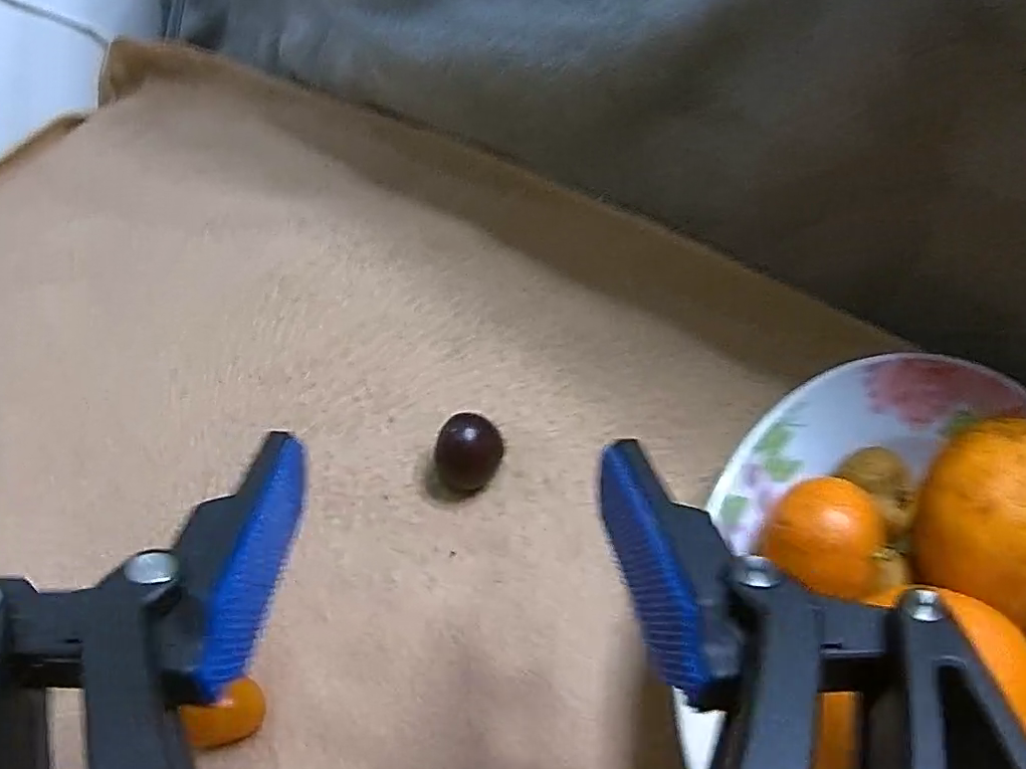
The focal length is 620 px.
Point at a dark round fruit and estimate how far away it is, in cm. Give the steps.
Pixel: (466, 443)
Endpoints: (448, 490), (485, 417)
Size in the image = √((485 - 448)² + (490 - 417)²) = 82 px
Actual size ≈ 2.5 cm
Depth = focal length · actual size / size in the image = 620 · 2.5 / 82 = 18.9 cm
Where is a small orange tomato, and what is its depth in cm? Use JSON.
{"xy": [215, 725], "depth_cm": 12.4}
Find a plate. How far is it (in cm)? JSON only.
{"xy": [906, 402], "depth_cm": 15.9}
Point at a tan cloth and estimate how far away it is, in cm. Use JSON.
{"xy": [231, 257], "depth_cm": 26.5}
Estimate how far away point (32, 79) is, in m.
0.342
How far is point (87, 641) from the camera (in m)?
0.058
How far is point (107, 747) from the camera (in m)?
0.044
